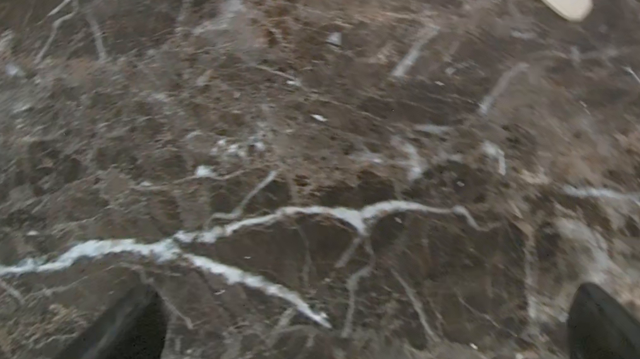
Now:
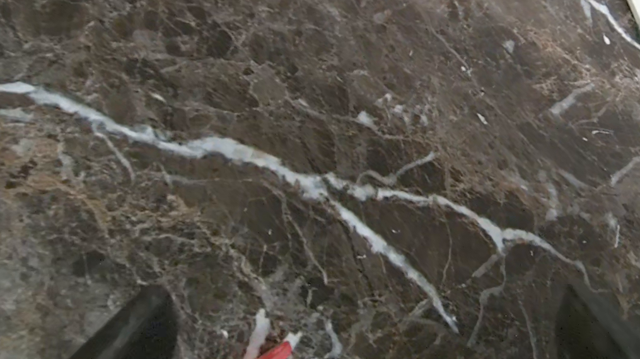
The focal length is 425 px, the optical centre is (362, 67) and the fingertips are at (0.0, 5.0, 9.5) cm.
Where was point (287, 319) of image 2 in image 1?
out of view
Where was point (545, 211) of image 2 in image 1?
[406, 172]
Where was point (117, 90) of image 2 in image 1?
[3, 241]
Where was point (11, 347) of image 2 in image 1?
out of view
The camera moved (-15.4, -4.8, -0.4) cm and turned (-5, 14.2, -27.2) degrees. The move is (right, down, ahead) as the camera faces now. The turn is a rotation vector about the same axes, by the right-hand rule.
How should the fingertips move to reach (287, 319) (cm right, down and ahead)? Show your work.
In image 1: out of view, so can't triangulate
Depth by eye ≈ 17.4 cm
Right of the camera ≈ -3.1 cm
Down from the camera ≈ 9.7 cm
Offset = (right, down, depth) - fingertips = (-3.1, 9.7, 17.4) - (0.0, 5.0, 9.5) = (-3.1, 4.7, 7.9) cm
Between the fingers? no
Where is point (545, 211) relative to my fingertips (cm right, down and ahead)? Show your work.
In image 1: (406, 172)
Lens distortion: small
Corrected for the turn = (406, 172) rotated by (5, -14.2, 27.2) degrees = (260, 120)
Shift in x = 260 - 545 = -285 px
Pixels from centre = 260 - 362 = -102 px
Depth = (focal length · move right - pixels from centre · move ahead) / shift = (425 · (-15.4) - (-102) · (-0.4)) / (-285) = (-6545 - 40.8) / (-285) = -6585.8 / (-285) = 23.1 cm
Right of the camera ≈ 10.0 cm
Down from the camera ≈ 7.3 cm
Offset = (right, down, depth) - fingertips = (10.0, 7.3, 23.1) - (0.0, 5.0, 9.5) = (10.0, 2.3, 13.6) cm
Between the fingers? no
